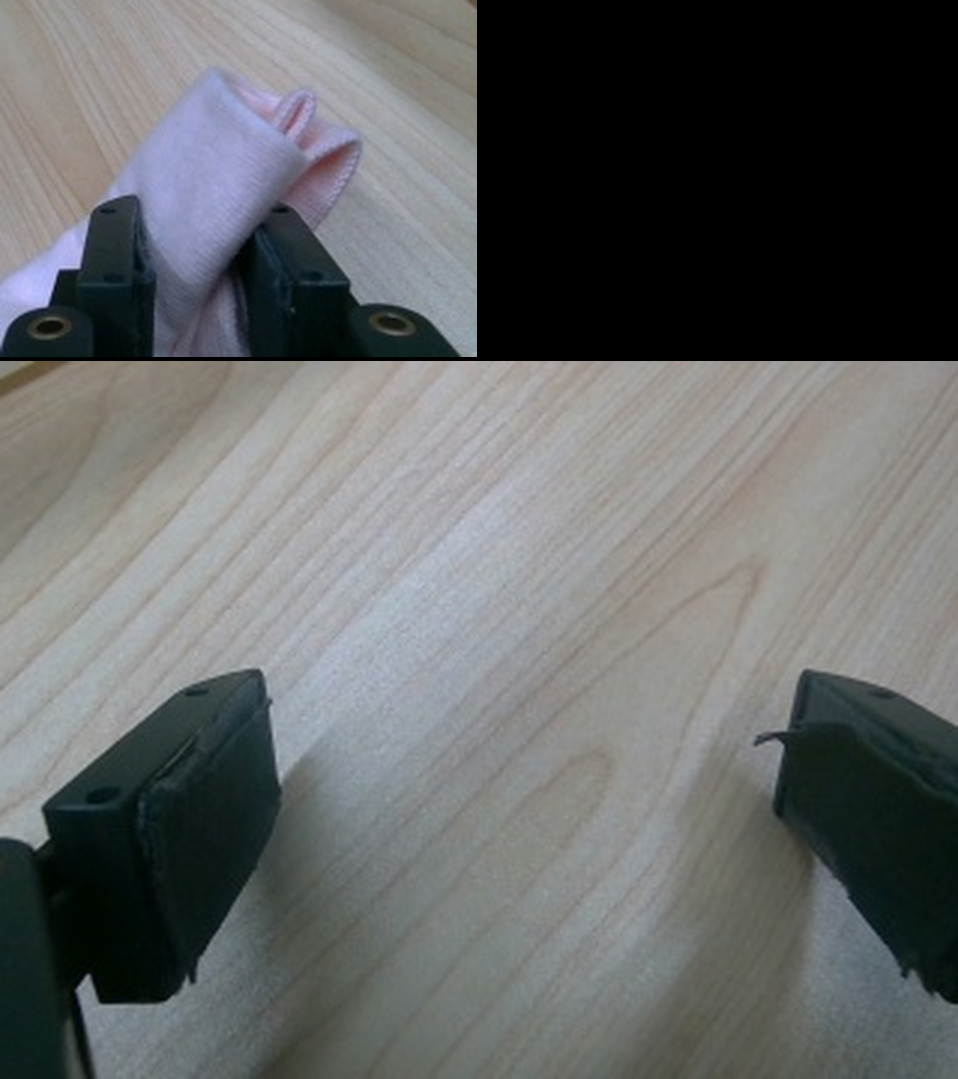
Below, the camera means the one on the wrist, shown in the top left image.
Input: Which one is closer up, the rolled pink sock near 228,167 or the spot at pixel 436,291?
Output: the rolled pink sock near 228,167
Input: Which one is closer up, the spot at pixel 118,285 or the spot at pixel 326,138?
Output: the spot at pixel 118,285
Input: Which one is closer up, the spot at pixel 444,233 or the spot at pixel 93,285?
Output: the spot at pixel 93,285
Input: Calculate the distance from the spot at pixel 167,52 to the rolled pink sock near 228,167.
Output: roughly 9 centimetres
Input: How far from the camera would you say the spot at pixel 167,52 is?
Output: roughly 17 centimetres
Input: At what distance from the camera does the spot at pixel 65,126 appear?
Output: roughly 16 centimetres
